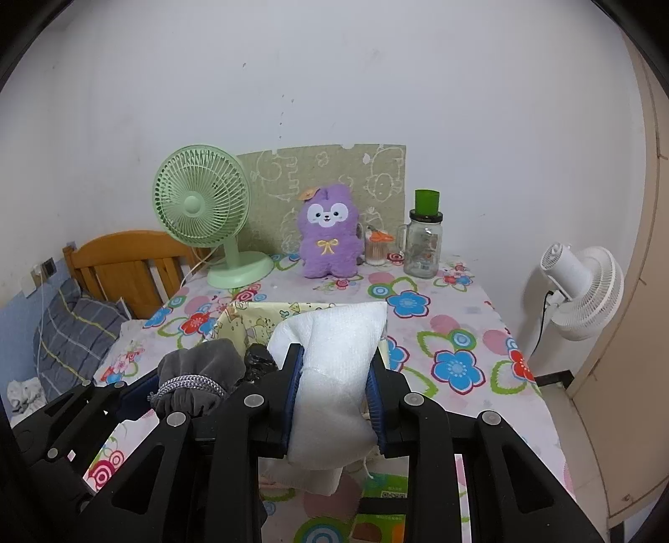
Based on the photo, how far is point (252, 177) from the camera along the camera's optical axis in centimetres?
60.2

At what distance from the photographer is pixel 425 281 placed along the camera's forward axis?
52.8cm

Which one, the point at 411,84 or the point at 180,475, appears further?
the point at 411,84

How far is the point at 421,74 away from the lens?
1.401ft

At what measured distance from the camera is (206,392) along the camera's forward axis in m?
0.102

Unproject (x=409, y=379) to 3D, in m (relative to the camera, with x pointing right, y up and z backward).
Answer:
(0.100, -0.121, -0.311)

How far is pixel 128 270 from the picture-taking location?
749 mm

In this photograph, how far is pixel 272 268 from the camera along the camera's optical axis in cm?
62.0

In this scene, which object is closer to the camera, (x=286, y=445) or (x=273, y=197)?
(x=286, y=445)

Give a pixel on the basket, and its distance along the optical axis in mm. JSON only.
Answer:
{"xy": [250, 317], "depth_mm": 320}

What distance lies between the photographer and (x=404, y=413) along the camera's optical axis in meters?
0.073

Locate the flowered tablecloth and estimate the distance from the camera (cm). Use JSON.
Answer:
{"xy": [452, 334], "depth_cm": 38.1}

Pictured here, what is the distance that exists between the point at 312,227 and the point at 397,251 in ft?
0.782

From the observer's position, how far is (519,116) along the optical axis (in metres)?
0.426

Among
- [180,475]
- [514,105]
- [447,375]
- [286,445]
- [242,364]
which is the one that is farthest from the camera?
[514,105]

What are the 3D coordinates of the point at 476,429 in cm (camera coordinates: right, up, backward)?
(4.6, -4.5, -6.3)

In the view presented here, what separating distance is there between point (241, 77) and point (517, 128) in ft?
2.356

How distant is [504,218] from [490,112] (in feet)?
0.960

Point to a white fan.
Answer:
(581, 287)

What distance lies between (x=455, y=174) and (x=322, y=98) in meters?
0.373
